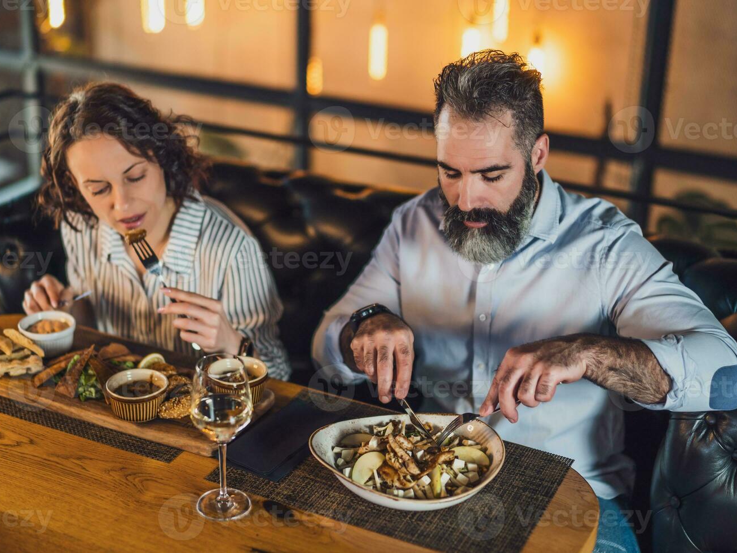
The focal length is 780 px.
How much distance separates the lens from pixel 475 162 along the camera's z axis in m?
1.68

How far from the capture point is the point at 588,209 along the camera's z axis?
1862 millimetres

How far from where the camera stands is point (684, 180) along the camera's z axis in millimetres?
3364

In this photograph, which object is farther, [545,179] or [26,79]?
[26,79]

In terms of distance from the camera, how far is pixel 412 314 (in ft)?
6.56

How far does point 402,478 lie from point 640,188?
247 cm

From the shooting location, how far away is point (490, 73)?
5.46ft

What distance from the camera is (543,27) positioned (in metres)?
3.46

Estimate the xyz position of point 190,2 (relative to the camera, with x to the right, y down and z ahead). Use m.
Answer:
(-0.95, -1.45, 4.15)

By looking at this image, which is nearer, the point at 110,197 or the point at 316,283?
the point at 110,197

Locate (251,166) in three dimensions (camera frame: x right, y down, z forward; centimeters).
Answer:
(-39, -37, 263)

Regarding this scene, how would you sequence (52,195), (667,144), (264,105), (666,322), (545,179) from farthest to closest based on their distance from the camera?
(264,105)
(667,144)
(52,195)
(545,179)
(666,322)

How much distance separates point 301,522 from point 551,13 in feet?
9.21

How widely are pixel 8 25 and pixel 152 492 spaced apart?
418 centimetres

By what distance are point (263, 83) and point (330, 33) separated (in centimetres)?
46

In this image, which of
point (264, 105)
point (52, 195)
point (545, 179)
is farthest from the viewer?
point (264, 105)

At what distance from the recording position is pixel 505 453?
1.40 metres

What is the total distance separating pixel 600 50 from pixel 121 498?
2.82 meters

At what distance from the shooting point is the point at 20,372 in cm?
165

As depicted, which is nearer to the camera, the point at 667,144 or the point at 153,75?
the point at 667,144

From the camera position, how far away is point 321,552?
3.91 feet

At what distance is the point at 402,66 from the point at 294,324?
185cm

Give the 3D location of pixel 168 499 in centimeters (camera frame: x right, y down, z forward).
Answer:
(-33, 37, 131)
